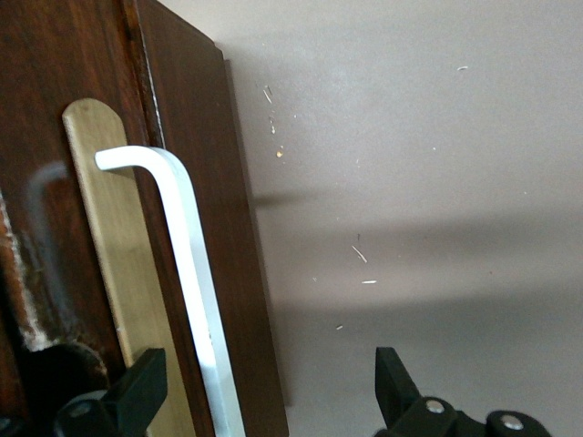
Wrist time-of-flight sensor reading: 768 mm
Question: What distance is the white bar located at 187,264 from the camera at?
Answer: The distance between the lens and the white bar located at 187,264 is 0.132m.

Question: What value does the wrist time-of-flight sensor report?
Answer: 768 mm

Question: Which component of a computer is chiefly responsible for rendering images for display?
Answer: The graphics processing unit

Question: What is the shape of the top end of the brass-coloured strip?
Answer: The top end of the strip is rounded.

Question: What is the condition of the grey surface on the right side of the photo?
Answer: The grey surface is marked with small chips and scratches.

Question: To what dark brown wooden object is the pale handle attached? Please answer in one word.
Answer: Door

